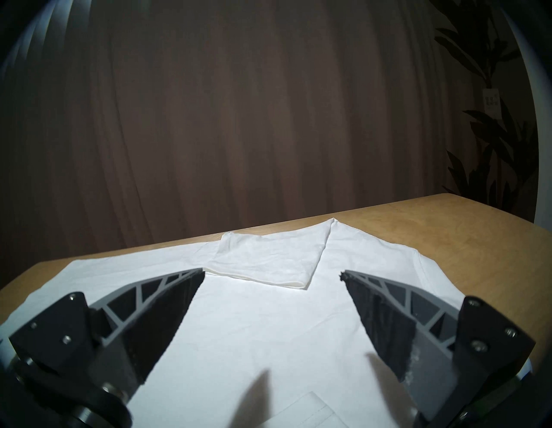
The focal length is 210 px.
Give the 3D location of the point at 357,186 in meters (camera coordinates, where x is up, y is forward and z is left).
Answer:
(0.116, 0.958, -0.394)

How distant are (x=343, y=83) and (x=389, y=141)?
32.8 cm

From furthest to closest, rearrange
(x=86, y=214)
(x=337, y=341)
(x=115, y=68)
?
(x=86, y=214)
(x=115, y=68)
(x=337, y=341)

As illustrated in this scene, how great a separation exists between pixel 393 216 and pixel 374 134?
62.3 centimetres

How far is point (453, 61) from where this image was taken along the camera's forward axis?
791 millimetres

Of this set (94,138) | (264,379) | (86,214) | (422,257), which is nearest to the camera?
(264,379)

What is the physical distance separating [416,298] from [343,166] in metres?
0.931

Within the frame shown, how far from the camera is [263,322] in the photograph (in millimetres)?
202

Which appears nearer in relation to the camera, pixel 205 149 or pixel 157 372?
pixel 157 372

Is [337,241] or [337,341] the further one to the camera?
[337,241]

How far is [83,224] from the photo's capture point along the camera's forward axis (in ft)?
3.279

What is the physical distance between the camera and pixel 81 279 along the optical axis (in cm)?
32.5

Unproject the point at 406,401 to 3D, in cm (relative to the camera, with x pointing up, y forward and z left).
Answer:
(-12.3, 10.5, -8.7)

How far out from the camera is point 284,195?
96.8 cm

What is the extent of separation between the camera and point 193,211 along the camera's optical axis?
992 millimetres

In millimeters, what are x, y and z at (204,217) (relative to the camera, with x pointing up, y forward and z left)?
(-26, 1001, 328)

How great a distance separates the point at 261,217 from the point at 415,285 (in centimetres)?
82.2

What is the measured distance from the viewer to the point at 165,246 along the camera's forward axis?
1.464ft

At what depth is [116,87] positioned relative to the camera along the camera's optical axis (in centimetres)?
84.0

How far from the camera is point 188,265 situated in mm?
337

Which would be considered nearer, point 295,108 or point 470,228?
point 470,228

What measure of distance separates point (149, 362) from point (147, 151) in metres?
1.064

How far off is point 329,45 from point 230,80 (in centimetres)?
44.8
